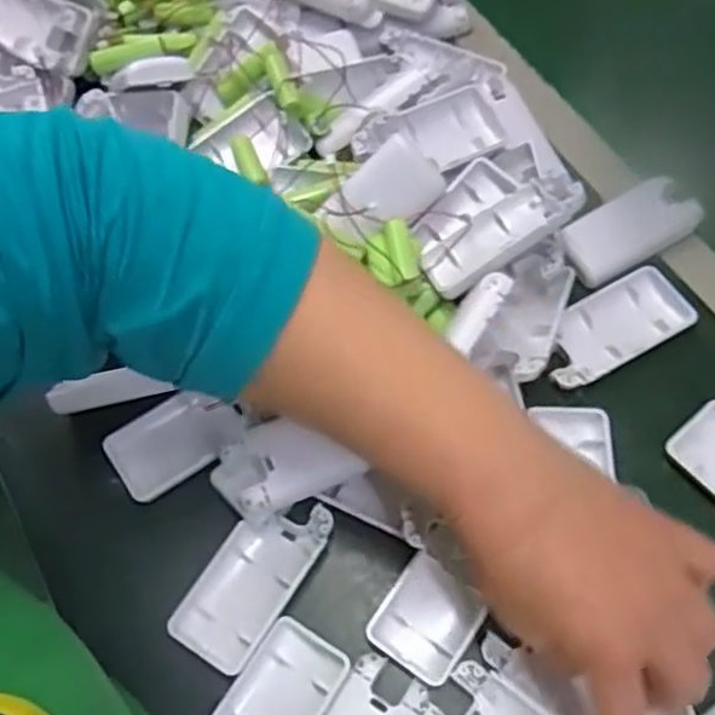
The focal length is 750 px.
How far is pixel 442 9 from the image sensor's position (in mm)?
568

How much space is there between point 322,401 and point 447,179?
8.35 inches

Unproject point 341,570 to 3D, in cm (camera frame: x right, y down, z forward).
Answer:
(-0.8, 11.4, 39.7)

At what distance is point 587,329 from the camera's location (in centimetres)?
45.0

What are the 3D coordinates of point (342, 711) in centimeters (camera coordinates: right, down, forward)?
(-0.7, 17.1, 35.4)

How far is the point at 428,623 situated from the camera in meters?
0.380

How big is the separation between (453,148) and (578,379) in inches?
6.43

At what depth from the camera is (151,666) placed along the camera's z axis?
369mm

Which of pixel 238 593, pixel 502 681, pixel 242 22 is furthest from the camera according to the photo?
pixel 242 22

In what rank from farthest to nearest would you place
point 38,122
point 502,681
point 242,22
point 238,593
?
point 242,22, point 238,593, point 502,681, point 38,122

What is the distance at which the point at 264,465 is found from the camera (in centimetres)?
38.8

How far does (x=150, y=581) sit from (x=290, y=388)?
0.163 meters

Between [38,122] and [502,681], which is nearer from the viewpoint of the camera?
[38,122]

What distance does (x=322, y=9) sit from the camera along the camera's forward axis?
55.7cm

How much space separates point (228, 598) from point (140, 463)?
0.091 meters

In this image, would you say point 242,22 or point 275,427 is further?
point 242,22

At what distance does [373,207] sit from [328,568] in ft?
0.668

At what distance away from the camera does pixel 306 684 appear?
0.369 metres

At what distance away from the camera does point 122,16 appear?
548 millimetres

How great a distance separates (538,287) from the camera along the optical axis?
18.21 inches

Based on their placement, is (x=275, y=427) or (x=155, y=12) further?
(x=155, y=12)

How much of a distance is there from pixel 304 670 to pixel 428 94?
349 mm

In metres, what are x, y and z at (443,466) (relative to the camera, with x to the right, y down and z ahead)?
(0.035, 0.044, 0.301)
